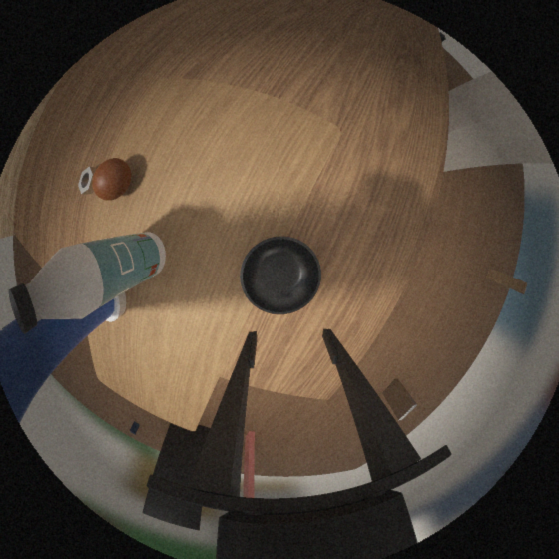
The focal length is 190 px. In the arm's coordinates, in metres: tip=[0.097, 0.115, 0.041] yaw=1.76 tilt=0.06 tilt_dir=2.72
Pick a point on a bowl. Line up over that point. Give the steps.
Bowl: pixel (280, 275)
Going straight down, the gripper lands at: (279, 283)
Gap right in the picture ≈ 0.002 m
Gap up in the picture ≈ 0.010 m
Picture right, in the arm's axes = (cos(yaw), sin(yaw)) = (cos(1.76), sin(1.76)) = (-0.188, 0.982)
Picture up, in the arm's axes = (-sin(yaw), cos(yaw)) = (-0.982, -0.188)
Move = gap right · picture right + gap up · picture up = 0.002 · (-0.188, 0.982) + 0.010 · (-0.982, -0.188) = (-0.010, 0.000) m
Goal = tip + move = (0.097, 0.115) + (-0.010, 0.000) = (0.087, 0.115) m
Length of the move = √((-0.010)² + 0.000²) = 0.010 m
Already lined up (within 0.02 m)? 0.010 < 0.02, so yes
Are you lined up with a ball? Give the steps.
Ball: pixel (111, 179)
Going straight down, the gripper lands at: (279, 283)
Gap right in the picture ≈ -0.194 m
Gap up in the picture ≈ 0.144 m
Picture right, in the arm's axes = (cos(yaw), sin(yaw)) = (cos(1.76), sin(1.76)) = (-0.188, 0.982)
Picture up, in the arm's axes = (-sin(yaw), cos(yaw)) = (-0.982, -0.188)
Move = gap right · picture right + gap up · picture up = -0.194 · (-0.188, 0.982) + 0.144 · (-0.982, -0.188) = (-0.105, -0.218) m
Goal = tip + move = (0.097, 0.115) + (-0.105, -0.218) = (-0.008, -0.103) m
Length of the move = √((-0.105)² + (-0.218)²) = 0.242 m
Lined up (within 0.02 m)? 0.242 ≥ 0.02, so no
